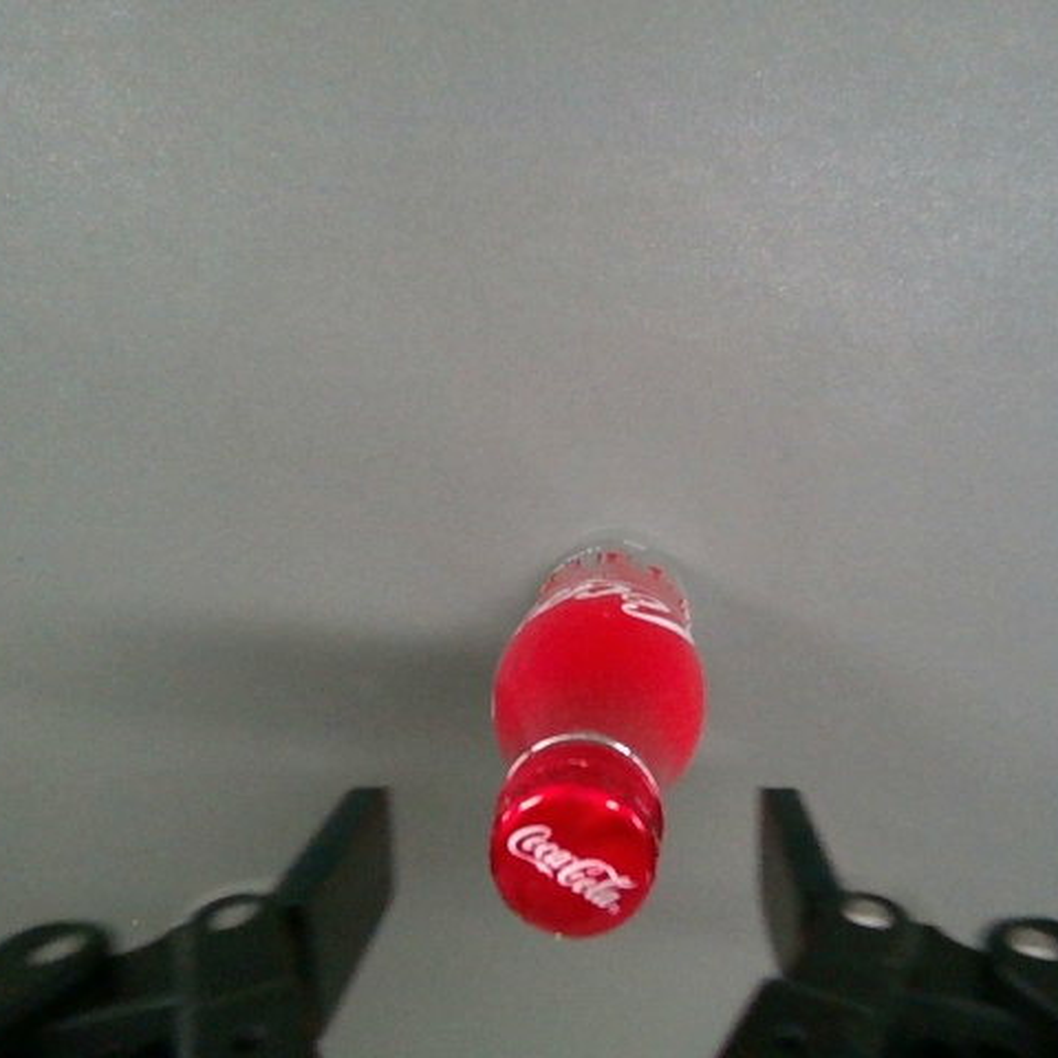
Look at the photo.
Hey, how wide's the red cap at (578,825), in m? about 0.022 meters
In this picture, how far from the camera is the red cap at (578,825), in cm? about 11.3 centimeters
